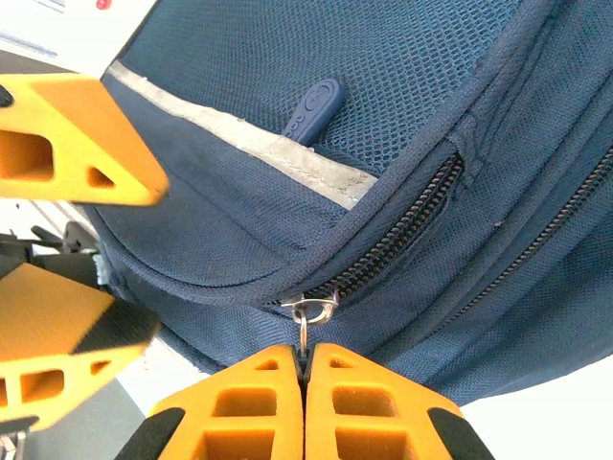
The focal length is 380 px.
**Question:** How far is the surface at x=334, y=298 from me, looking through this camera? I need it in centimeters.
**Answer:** Somewhere near 10.1 cm.

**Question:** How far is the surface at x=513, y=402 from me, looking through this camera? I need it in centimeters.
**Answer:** Somewhere near 18.9 cm.

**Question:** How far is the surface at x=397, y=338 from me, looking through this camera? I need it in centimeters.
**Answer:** Somewhere near 11.4 cm.

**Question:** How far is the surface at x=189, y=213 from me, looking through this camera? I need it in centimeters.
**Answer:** Somewhere near 13.6 cm.

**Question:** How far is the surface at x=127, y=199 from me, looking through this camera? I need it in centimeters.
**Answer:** Somewhere near 8.9 cm.

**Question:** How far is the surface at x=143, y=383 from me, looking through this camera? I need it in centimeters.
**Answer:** Somewhere near 39.5 cm.

